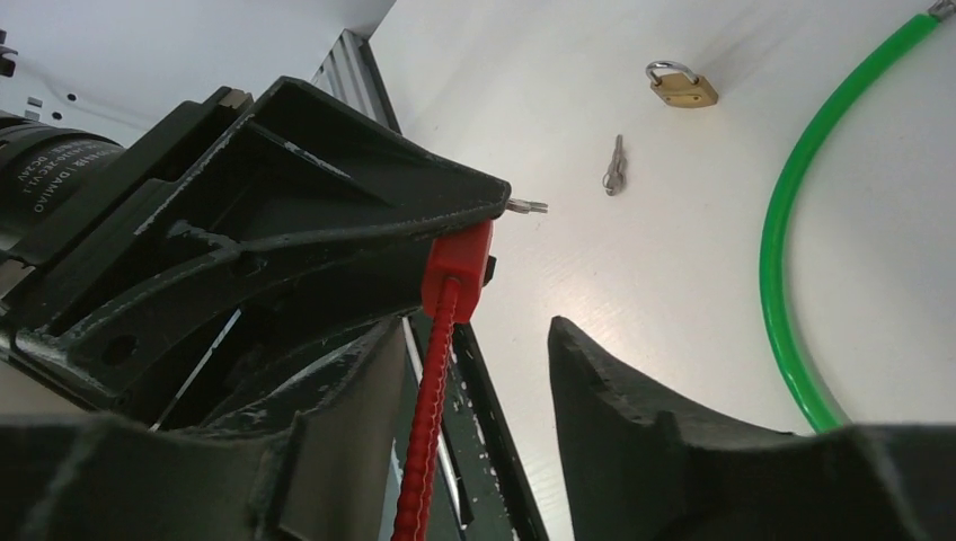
The brass padlock at (685,90): still ahead of the fingertips after they advance 50 cm in the direction they face?

No.

Which way is the brass padlock at (685,90) from the fingertips, left or right, and how far? Tell me briefly.

For the brass padlock at (685,90): 14.0 cm right.

